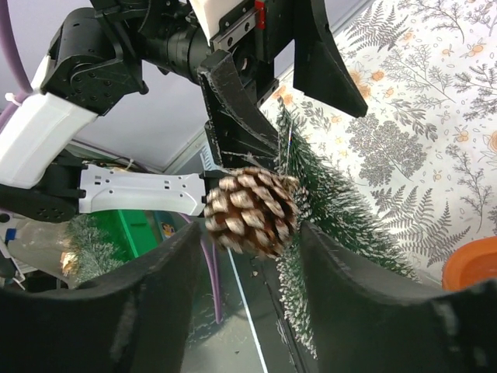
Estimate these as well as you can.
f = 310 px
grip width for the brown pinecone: 1.8in
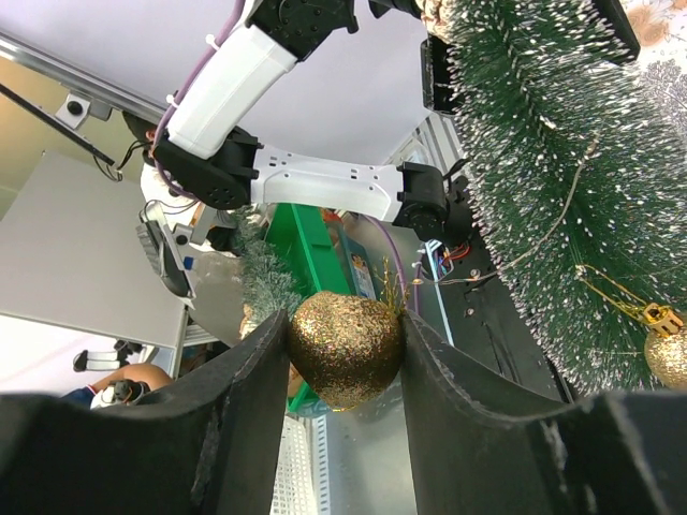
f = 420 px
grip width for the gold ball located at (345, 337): 1.5in
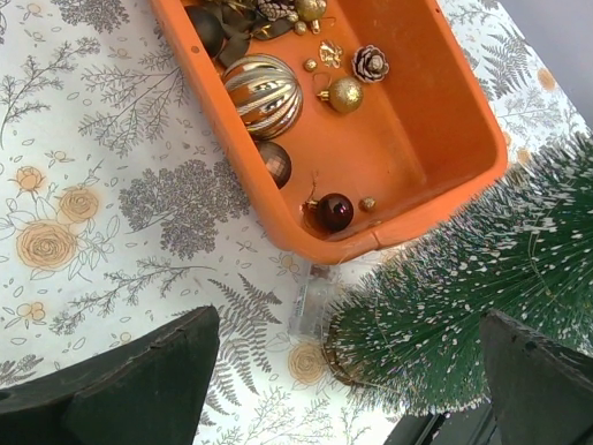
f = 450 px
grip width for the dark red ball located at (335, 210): 1.4in
